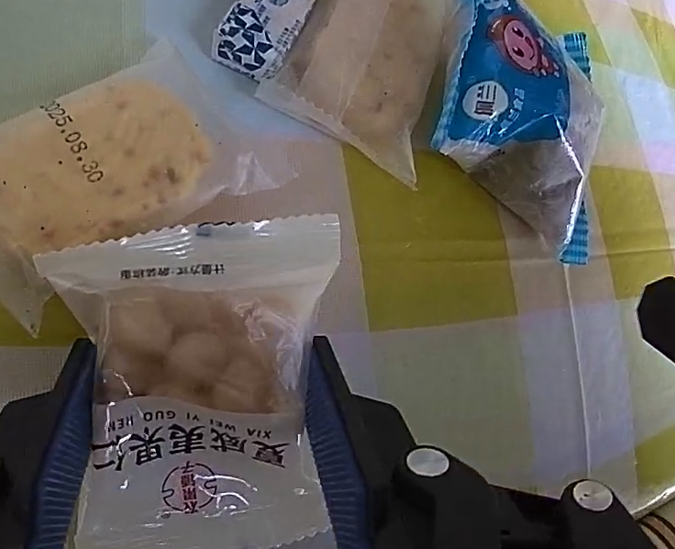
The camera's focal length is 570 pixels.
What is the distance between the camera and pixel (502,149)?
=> 16.3 cm.
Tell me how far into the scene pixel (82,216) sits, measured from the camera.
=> 10.9 cm.
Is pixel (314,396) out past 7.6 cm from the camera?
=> Yes.
